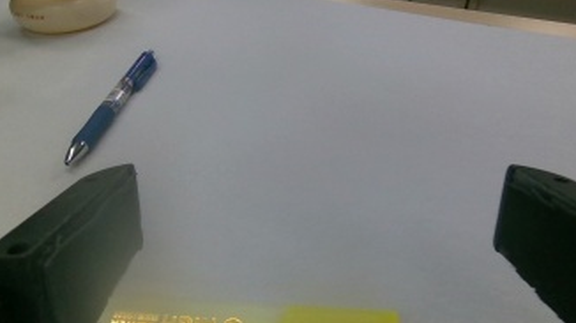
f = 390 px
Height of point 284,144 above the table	0.0 centimetres.
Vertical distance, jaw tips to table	6.5 centimetres.
